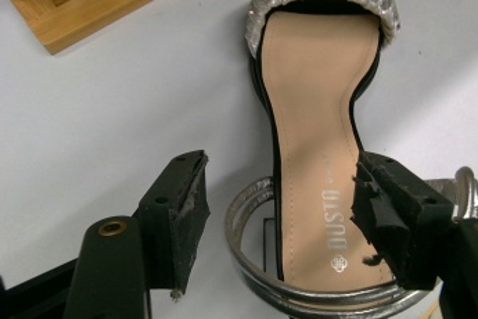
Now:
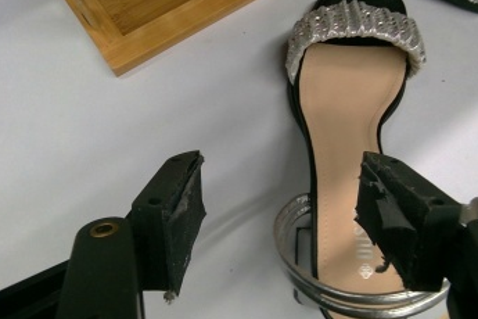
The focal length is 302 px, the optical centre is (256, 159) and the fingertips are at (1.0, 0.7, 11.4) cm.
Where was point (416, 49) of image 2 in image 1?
[388, 12]
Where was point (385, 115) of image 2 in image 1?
[358, 90]
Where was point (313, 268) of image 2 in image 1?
[278, 264]
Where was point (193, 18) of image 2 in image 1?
out of view
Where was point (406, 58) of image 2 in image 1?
[379, 26]
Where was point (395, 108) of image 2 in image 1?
[369, 82]
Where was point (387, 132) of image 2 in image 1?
[360, 109]
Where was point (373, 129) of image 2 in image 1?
[345, 106]
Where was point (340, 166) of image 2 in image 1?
[307, 145]
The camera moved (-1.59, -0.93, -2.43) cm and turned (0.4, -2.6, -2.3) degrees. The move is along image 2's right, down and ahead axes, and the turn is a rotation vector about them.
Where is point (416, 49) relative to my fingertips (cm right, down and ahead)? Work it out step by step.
In image 1: (388, 12)
Lens distortion: small
Without the rotation = (388, 12) rotated by (-0.4, 2.6, 2.3) degrees = (410, 17)
Disparity in y = 17 − 49 = -32 px
Pixels from centre = 17 − 159 = -142 px
Depth = (focal length × move down − pixels from centre × move ahead) ÷ disparity = (302 × (-0.93) − (-142) × (-2.43)) ÷ (-32) = (-280.86 − 345.06) ÷ (-32) = -625.92 ÷ (-32) = 19.6 cm
Right of the camera = (x − centre x) × depth ÷ focal length = (416 − 256) × 19.6 ÷ 302 = 10.4 cm
Down from the camera = (y − centre y) × depth ÷ focal length = (49 − 159) × 19.6 ÷ 302 = -7.1 cm
Offset = (right, down, depth) − fingertips = (10.4, -7.1, 19.6) − (1.0, 0.7, 11.4) = (9.4, -7.8, 8.2) cm
Between the fingers? no
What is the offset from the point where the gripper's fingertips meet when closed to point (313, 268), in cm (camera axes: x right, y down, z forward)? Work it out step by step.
In image 1: (278, 264)
Lens distortion: small
Without the rotation = (278, 264) rotated by (-0.4, 2.6, 2.3) degrees = (288, 268)
Disparity in x = 288 − 313 = -25 px
Pixels from centre = 288 − 256 = 32 px
Depth = (focal length × move right − pixels from centre × move ahead) ÷ disparity = (302 × (-1.59) − 32 × (-2.43)) ÷ (-25) = (-480.18 − (-77.76)) ÷ (-25) = -402.42 ÷ (-25) = 16.1 cm
Right of the camera = (x − centre x) × depth ÷ focal length = (313 − 256) × 16.1 ÷ 302 = 3.0 cm
Down from the camera = (y − centre y) × depth ÷ focal length = (268 − 159) × 16.1 ÷ 302 = 5.8 cm
Offset = (right, down, depth) − fingertips = (3.0, 5.8, 16.1) − (1.0, 0.7, 11.4) = (2.0, 5.1, 4.7) cm
Between the fingers? no
